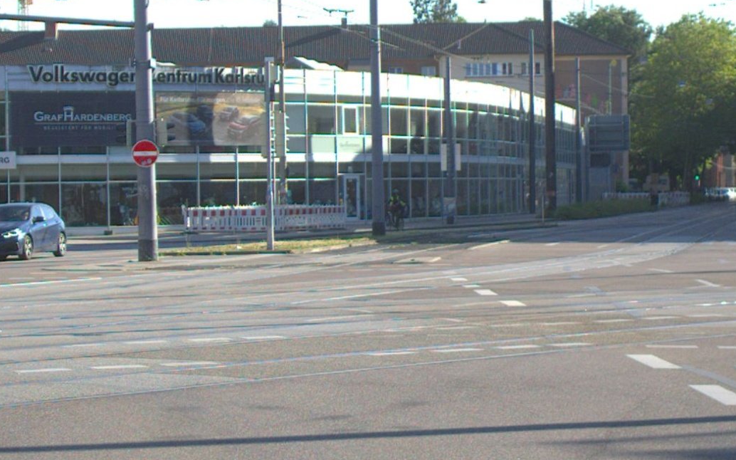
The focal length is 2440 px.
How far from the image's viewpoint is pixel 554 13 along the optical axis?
60.2 m

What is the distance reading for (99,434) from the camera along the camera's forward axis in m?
15.9

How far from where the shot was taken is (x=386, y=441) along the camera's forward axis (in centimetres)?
1573

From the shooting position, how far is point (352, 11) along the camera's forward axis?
55.6m

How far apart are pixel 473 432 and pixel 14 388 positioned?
14.9 feet

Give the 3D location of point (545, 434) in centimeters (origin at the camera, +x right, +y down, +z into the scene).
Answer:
(118, 135, 1629)

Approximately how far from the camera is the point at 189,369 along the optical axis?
2147 centimetres

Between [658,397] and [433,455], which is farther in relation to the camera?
[658,397]

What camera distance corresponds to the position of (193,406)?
17817mm

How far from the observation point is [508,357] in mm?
22511

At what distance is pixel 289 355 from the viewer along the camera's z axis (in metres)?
23.1

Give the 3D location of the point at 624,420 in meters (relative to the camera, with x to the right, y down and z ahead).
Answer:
(1.80, 1.33, 17.24)

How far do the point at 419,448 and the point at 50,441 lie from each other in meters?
2.33

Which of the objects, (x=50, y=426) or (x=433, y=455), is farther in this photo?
(x=50, y=426)

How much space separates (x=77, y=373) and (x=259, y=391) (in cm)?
244

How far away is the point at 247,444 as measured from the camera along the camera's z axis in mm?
15473

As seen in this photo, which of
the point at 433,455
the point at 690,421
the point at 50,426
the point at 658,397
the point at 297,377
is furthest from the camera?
the point at 297,377

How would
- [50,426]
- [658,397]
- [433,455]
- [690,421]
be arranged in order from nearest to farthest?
[433,455] → [50,426] → [690,421] → [658,397]

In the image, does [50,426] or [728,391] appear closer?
[50,426]

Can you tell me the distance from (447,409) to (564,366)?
374 centimetres

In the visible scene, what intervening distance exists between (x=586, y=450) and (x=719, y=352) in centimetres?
792

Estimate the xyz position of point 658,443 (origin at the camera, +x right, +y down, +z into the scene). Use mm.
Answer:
(1887, 1377, 15930)

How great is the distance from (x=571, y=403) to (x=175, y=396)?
3.01 m
